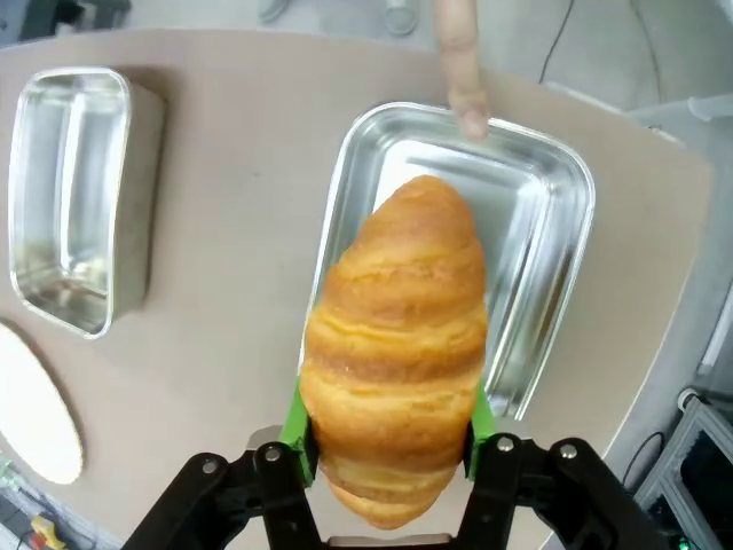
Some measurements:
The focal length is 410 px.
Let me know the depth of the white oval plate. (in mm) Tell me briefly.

Close to 365 millimetres.

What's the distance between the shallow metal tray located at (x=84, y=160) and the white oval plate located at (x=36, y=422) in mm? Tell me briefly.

Roughly 331 millimetres in a straight line.

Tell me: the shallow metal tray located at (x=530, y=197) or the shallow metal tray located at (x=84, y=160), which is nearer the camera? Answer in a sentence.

That would be the shallow metal tray located at (x=530, y=197).

